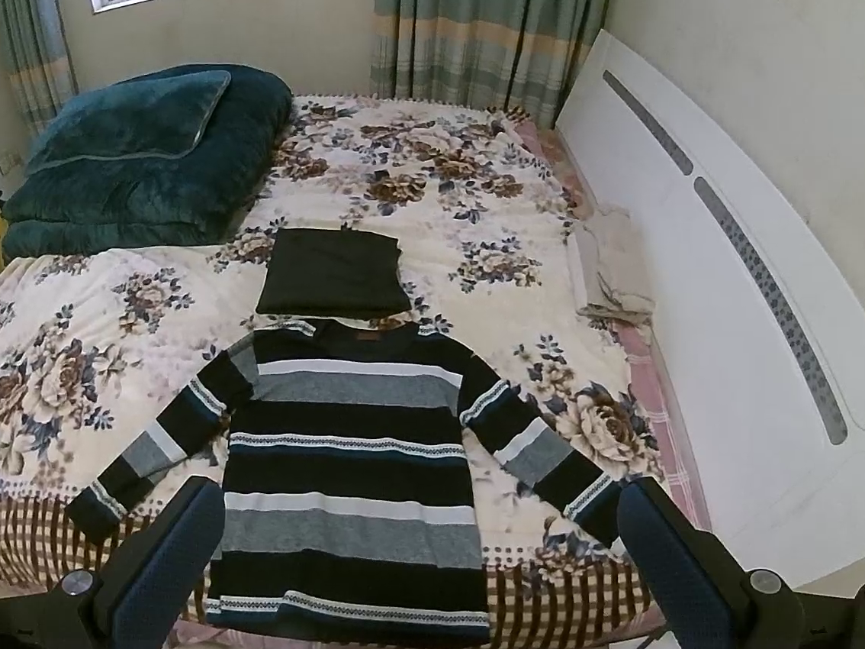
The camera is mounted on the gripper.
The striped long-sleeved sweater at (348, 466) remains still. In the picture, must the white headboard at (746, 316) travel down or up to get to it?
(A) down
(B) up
(A) down
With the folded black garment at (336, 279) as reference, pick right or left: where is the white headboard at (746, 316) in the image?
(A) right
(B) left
(A) right
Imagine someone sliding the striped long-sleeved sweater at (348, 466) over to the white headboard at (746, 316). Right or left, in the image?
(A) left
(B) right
(B) right
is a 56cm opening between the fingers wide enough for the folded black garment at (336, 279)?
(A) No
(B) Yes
(B) Yes
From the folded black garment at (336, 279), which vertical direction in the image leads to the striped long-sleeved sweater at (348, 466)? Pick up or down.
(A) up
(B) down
(B) down
